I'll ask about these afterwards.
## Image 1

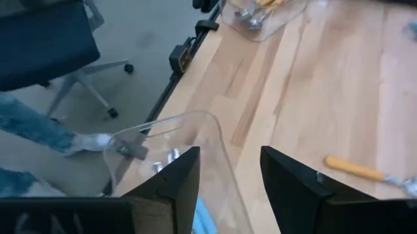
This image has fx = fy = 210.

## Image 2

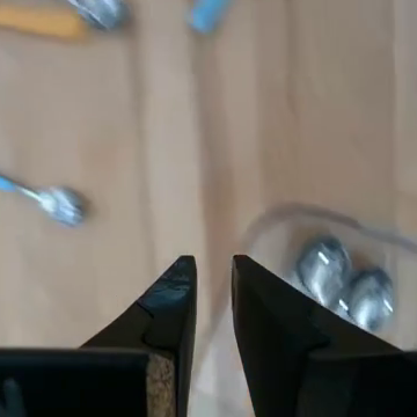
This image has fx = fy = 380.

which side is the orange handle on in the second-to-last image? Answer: right
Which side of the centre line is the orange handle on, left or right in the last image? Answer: left
